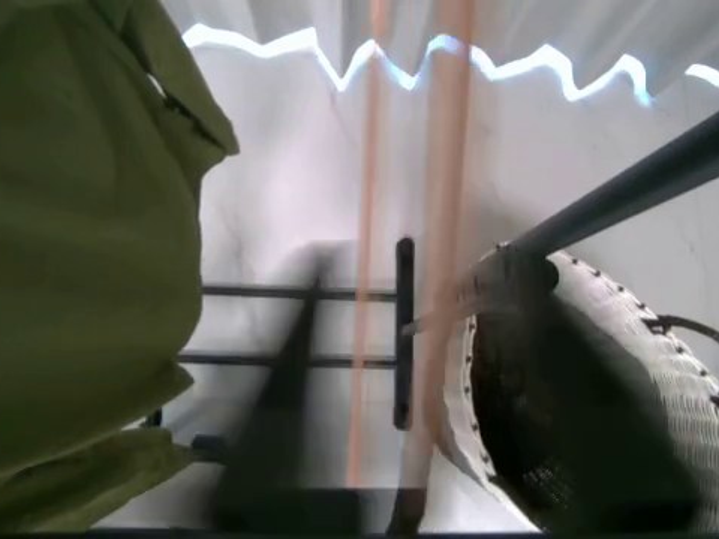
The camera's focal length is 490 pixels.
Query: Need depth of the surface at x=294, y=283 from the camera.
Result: Around 106.4 cm
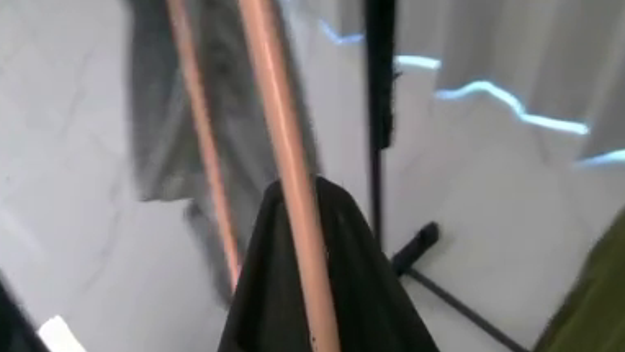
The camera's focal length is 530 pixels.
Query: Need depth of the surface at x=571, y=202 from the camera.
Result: Around 129.4 cm
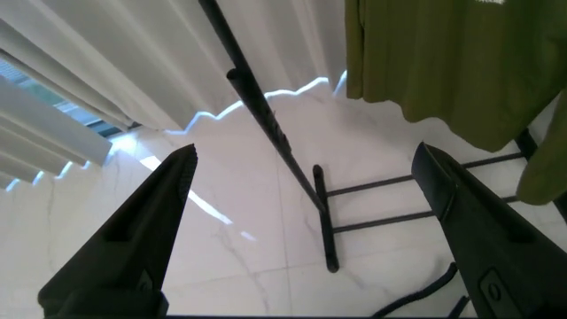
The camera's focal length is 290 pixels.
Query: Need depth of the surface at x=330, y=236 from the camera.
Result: Around 102.0 cm
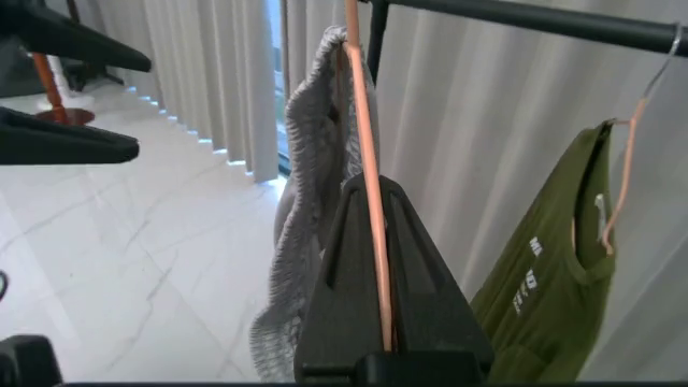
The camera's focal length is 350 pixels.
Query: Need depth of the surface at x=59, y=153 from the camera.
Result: Around 23.4 cm
